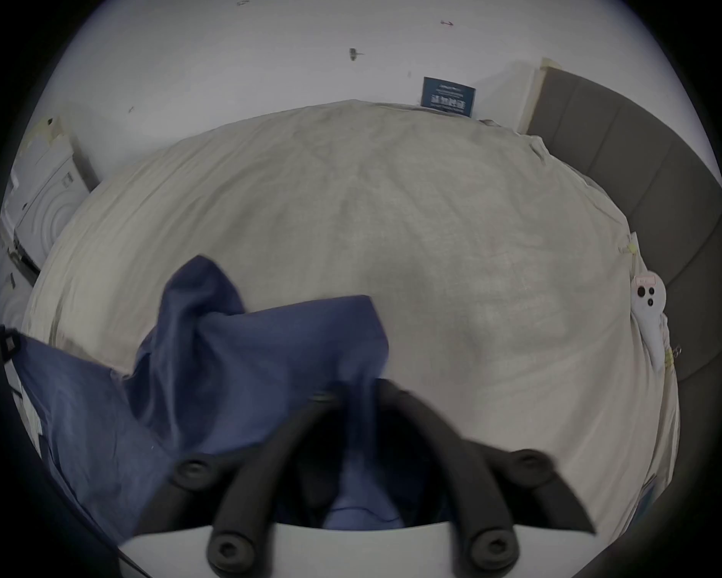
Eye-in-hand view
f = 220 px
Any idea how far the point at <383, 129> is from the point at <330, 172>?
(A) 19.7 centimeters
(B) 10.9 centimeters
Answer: A
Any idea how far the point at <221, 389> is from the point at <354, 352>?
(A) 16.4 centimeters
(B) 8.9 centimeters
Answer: B
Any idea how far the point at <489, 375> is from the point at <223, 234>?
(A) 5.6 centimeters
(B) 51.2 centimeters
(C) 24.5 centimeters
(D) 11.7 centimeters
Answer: C
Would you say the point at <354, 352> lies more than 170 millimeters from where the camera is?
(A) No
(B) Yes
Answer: A
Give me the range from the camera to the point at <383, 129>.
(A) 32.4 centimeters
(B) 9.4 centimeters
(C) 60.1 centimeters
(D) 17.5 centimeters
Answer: A
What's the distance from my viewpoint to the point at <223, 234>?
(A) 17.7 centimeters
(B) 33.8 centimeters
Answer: A
